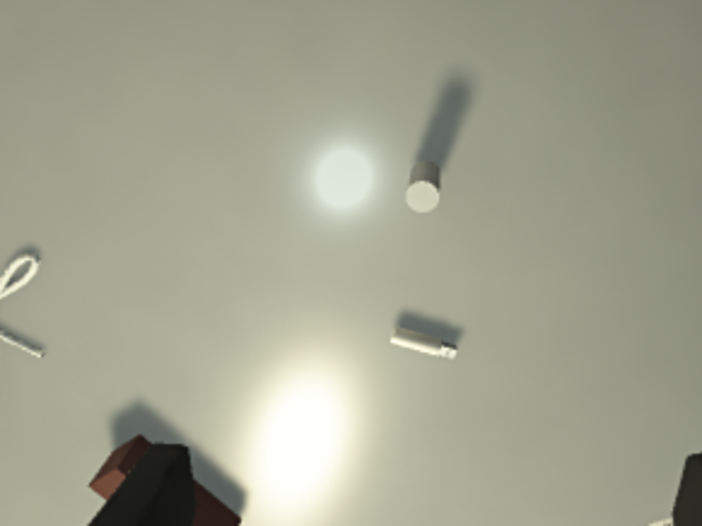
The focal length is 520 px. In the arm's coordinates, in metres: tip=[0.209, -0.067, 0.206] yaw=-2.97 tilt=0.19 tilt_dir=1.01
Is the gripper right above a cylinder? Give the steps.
Cylinder: pixel (423, 186)
Where the gripper would land: (448, 112)
Gap right in the picture ≈ -0.011 m
Gap up in the picture ≈ -0.034 m
Picture right, in the arm's axes = (cos(yaw), sin(yaw)) = (cos(-2.97), sin(-2.97)) = (-0.985, -0.171)
Picture up, in the arm's axes = (-sin(yaw), cos(yaw)) = (0.171, -0.985)
Move = gap right × picture right + gap up × picture up = -0.011 × (-0.985, -0.171) + (-0.034) × (0.171, -0.985) = (0.005, 0.035) m
Target = tip + move = (0.209, -0.067) + (0.005, 0.035) = (0.214, -0.032) m
Distance to move = √(0.005² + 0.035²) = 0.035 m
Lined up (within 0.02 m)? 0.035 ≥ 0.02, so no
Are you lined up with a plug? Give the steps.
Plug: pixel (423, 341)
Where the gripper would land: (448, 112)
Gap right in the picture ≈ -0.006 m
Gap up in the picture ≈ -0.163 m
Picture right, in the arm's axes = (cos(yaw), sin(yaw)) = (cos(-2.97), sin(-2.97)) = (-0.985, -0.171)
Picture up, in the arm's axes = (-sin(yaw), cos(yaw)) = (0.171, -0.985)
Move = gap right × picture right + gap up × picture up = -0.006 × (-0.985, -0.171) + (-0.163) × (0.171, -0.985) = (-0.022, 0.162) m
Target = tip + move = (0.209, -0.067) + (-0.022, 0.162) = (0.187, 0.095) m
Distance to move = √((-0.022)² + 0.162²) = 0.163 m
Lined up (within 0.02 m)? 0.163 ≥ 0.02, so no
